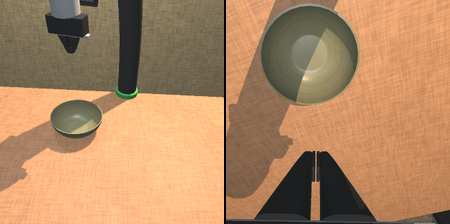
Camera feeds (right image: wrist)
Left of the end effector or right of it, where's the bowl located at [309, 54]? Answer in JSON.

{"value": "left"}

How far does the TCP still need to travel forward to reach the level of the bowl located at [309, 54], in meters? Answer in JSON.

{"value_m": 0.269}

